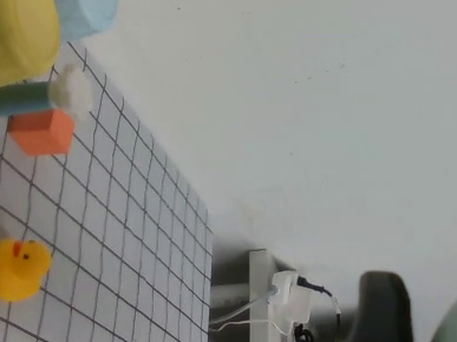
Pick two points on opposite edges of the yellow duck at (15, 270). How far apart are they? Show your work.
Real size ≈ 5.2 cm
Edge pixels: (11, 302), (19, 240)
Size in pixels = √((19 − 11)² + (302 − 240)²) = 63 px
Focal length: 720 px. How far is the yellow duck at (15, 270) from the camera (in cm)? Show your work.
Distance = focal length × real size / size in pixels = 720 × 5.2 / 63 = 59.4 cm
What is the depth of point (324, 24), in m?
0.757
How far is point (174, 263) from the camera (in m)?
0.993
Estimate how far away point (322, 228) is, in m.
1.177
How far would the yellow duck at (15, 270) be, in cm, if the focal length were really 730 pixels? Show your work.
Distance = focal length × real size / size in pixels = 730 × 5.2 / 63 = 60.3 cm
